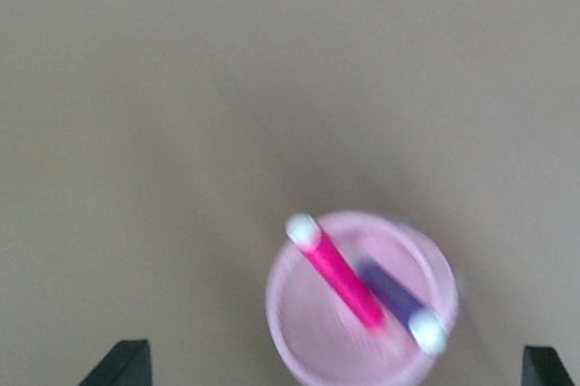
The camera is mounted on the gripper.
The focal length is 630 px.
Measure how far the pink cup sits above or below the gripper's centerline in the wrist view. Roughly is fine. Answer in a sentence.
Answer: It's 9 cm down.
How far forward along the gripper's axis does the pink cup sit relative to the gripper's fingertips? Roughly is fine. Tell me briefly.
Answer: About 16 cm, forward only.
